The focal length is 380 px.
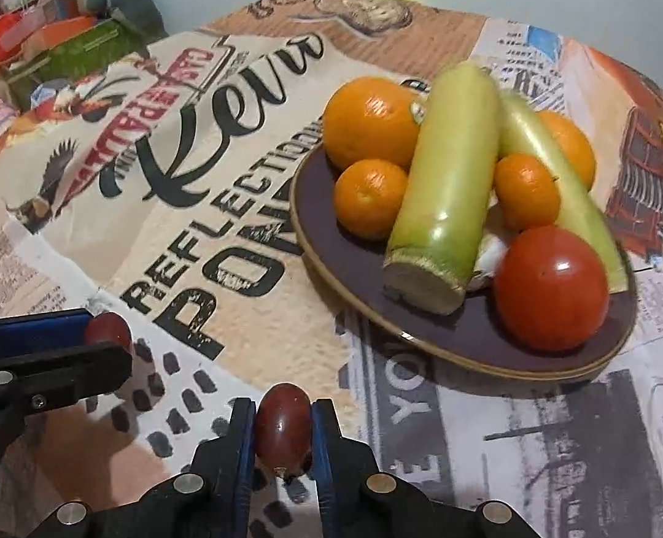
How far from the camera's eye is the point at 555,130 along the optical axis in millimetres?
186

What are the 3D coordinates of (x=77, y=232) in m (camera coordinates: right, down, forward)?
(-0.155, -0.028, 0.197)

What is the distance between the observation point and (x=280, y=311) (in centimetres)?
16.2

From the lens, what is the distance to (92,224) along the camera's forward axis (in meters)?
0.20

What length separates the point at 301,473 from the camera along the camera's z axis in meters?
0.11

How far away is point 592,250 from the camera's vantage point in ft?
0.41

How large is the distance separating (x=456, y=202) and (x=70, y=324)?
0.15m

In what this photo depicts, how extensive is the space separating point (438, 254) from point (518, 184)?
0.05 metres

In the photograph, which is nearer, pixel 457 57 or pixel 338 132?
pixel 338 132

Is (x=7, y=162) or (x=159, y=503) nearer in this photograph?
(x=159, y=503)

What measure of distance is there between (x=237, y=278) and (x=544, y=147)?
0.16m

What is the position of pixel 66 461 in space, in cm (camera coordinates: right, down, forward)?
(-10.4, 7.4, 10.9)

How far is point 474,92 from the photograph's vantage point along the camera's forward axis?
0.15 metres

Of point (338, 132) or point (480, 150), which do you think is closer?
point (480, 150)

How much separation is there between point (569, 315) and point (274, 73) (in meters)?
0.30

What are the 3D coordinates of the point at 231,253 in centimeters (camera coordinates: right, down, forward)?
(-5.0, -0.9, 18.8)

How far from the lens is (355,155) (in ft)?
0.60

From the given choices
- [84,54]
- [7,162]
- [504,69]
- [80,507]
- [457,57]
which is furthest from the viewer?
[84,54]

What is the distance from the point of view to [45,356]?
88 millimetres

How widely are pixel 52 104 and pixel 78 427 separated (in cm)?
31.8

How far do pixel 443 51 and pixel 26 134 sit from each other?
441 millimetres

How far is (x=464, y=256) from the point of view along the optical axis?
0.423 ft

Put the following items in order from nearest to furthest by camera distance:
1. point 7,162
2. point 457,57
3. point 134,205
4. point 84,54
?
point 134,205
point 7,162
point 457,57
point 84,54
